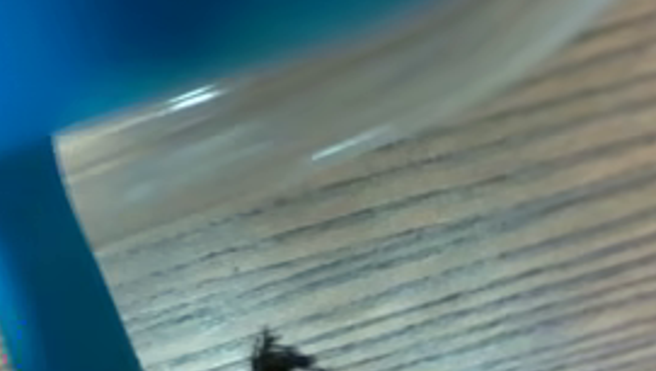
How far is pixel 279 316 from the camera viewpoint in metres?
0.17

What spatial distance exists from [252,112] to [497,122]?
4.6 cm

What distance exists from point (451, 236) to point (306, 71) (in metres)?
0.04

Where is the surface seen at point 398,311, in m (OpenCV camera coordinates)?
(0.014, 0.026, 0.172)

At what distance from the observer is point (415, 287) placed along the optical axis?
0.17 metres

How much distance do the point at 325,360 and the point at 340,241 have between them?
1.14 inches

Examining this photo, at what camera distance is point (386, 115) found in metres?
0.15

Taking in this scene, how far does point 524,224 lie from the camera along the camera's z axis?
6.48 inches

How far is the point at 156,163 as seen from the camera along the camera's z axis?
0.15 m

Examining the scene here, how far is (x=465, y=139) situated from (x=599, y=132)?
0.96 inches

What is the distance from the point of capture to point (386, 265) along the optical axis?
167 millimetres

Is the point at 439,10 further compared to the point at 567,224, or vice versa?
the point at 567,224

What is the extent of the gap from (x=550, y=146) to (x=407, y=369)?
5.7 centimetres

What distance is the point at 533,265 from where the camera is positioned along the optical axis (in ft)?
0.55

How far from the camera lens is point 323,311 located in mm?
171

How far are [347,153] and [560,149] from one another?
4.0 cm

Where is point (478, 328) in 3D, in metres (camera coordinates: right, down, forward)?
(0.030, 0.029, 0.175)

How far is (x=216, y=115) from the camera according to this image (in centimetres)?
15.0

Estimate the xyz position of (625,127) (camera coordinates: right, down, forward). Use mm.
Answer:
(54, -11, 157)
